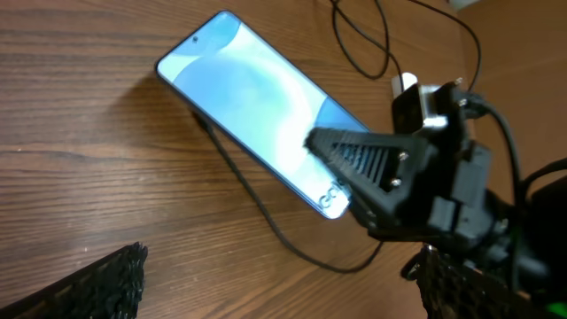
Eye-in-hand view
Operator: how far should the hand go to the side and up or down to be in front of the phone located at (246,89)
Answer in a sentence.
Robot: Move 25mm left and 29mm up.
Operator: So how far away from us is the phone in this picture? Tell me briefly.
Robot: Close to 197mm.
